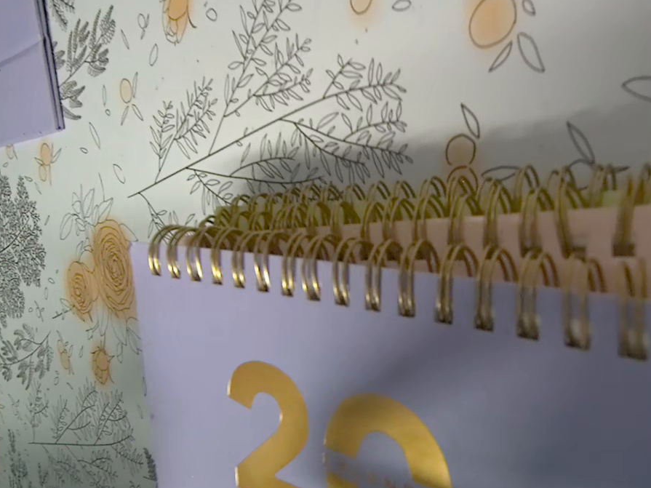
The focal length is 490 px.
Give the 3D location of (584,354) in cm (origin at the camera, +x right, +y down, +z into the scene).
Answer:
(4.0, 1.6, 6.7)

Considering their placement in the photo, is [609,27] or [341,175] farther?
[341,175]

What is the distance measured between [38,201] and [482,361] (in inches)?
11.96

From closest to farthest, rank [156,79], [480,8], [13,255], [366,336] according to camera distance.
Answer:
[366,336] → [480,8] → [156,79] → [13,255]

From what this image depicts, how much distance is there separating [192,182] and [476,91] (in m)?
0.129

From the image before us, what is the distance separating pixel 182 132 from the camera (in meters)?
0.218

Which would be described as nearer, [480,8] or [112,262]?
[480,8]

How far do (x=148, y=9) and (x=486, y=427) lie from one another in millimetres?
207

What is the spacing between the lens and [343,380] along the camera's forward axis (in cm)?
10.4

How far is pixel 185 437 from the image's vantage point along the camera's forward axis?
15.2 centimetres

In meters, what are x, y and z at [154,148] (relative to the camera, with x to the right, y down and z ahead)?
(-0.067, -0.035, 0.233)

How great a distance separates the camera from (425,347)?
0.088m

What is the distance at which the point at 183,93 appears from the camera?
215 millimetres

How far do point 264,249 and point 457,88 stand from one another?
0.204 ft

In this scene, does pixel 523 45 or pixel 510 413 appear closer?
pixel 510 413

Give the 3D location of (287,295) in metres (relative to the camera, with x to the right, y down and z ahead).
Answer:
(-0.007, 0.011, 0.114)

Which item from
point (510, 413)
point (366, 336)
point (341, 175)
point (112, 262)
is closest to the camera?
point (510, 413)

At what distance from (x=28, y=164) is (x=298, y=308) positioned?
26.8 cm

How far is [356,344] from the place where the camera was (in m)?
0.100

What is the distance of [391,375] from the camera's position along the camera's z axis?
9.4cm

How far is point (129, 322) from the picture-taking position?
0.265 meters

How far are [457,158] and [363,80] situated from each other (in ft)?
0.127

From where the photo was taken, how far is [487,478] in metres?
0.081
